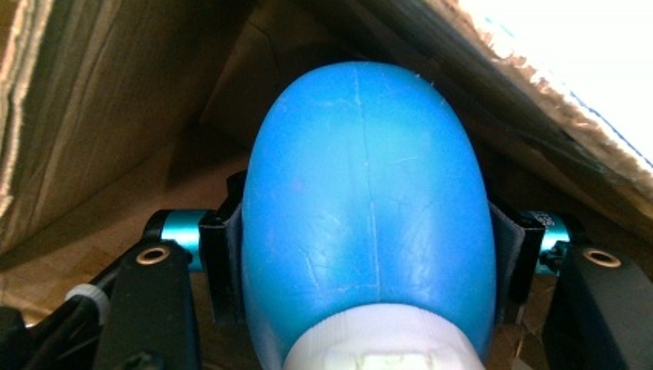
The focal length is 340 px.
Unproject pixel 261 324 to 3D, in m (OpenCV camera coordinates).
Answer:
(-0.014, 0.030, 0.072)

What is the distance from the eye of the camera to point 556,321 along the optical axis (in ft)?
0.240

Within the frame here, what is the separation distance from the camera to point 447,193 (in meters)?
0.074

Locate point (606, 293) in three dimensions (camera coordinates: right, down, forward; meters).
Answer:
(0.052, 0.020, 0.062)

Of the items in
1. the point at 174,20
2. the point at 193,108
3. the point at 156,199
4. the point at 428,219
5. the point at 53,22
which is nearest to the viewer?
the point at 53,22

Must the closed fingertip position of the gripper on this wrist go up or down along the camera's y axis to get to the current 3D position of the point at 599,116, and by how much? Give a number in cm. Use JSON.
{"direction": "up", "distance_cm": 1.9}

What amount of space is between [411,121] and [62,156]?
0.079 metres

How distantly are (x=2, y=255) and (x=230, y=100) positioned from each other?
0.155 metres

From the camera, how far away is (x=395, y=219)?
0.230 ft

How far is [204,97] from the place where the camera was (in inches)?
7.72

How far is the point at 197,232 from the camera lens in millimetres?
79

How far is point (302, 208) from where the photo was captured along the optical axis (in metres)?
0.072

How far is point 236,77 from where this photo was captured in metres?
0.206

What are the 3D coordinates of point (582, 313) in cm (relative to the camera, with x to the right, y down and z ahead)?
(4.8, 2.4, 6.3)

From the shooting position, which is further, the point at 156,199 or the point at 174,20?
the point at 156,199

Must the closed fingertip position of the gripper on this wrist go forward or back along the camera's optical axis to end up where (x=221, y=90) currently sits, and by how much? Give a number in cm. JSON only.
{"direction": "forward", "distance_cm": 9.5}

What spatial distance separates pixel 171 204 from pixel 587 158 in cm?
12.8

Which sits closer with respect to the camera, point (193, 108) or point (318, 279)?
point (318, 279)

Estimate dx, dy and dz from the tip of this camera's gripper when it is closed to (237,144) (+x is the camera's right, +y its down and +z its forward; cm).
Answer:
(-6.8, -3.4, 10.7)

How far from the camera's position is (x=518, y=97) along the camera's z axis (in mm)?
61

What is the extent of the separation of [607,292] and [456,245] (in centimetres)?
2.8

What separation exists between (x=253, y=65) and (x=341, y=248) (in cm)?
16.8

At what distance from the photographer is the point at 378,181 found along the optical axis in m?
0.072

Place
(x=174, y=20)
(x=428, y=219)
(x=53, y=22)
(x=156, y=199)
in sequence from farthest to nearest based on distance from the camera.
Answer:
(x=156, y=199)
(x=174, y=20)
(x=428, y=219)
(x=53, y=22)

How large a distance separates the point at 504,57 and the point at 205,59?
13.9cm

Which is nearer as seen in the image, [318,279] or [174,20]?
[318,279]

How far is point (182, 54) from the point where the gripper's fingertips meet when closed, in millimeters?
83
